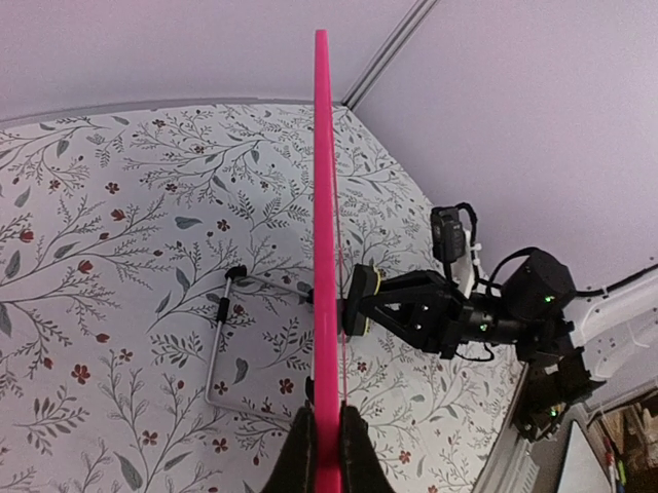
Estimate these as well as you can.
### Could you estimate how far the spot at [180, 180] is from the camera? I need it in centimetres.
About 41.2 cm.

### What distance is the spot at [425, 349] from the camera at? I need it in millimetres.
About 334 mm.

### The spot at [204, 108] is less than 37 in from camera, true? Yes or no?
Yes.

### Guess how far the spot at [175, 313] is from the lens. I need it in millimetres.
About 315 mm.

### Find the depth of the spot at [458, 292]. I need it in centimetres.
About 33.4 cm.

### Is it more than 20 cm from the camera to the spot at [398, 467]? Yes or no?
Yes.

